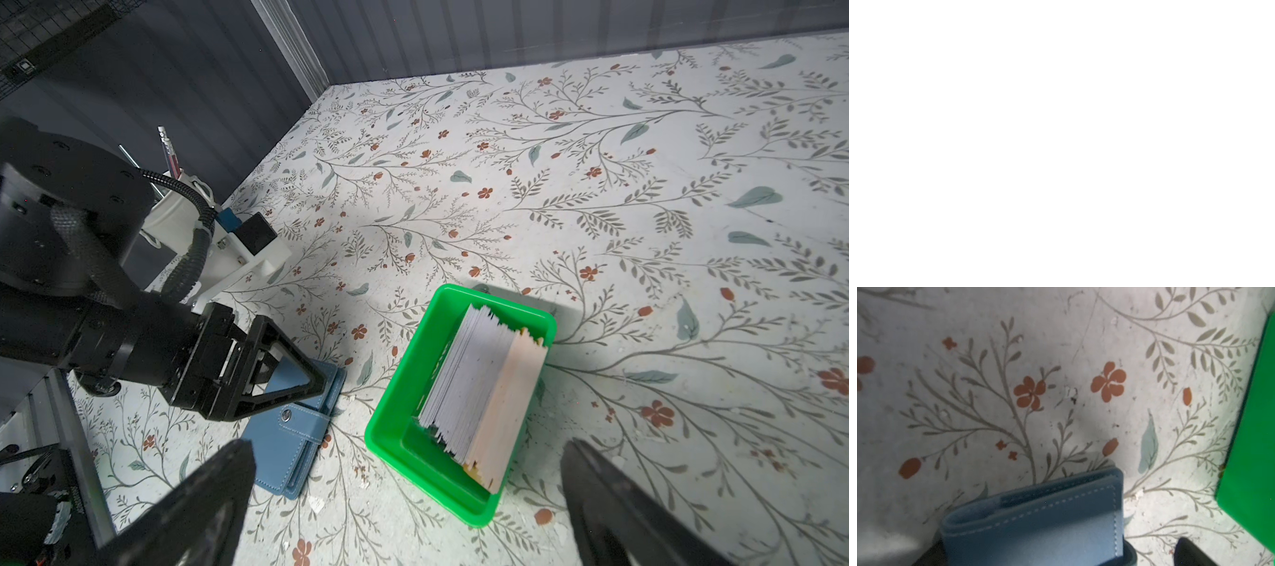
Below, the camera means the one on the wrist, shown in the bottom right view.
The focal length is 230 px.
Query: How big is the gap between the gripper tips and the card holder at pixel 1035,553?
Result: I estimate 1.0 centimetres.
